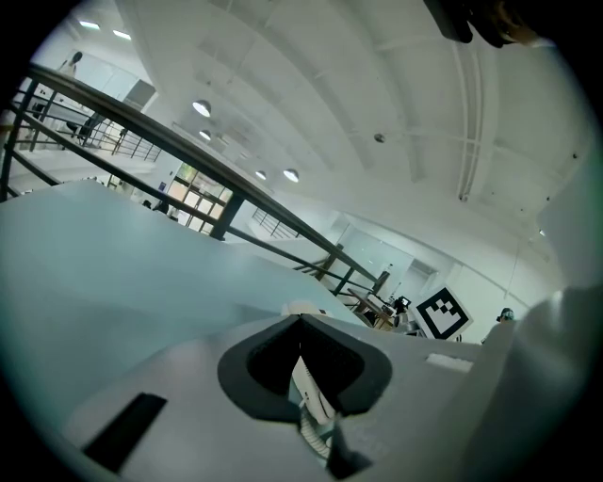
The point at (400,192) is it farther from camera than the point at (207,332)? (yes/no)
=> Yes.
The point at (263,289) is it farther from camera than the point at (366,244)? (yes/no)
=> No.
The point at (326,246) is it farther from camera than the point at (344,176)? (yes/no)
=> No.
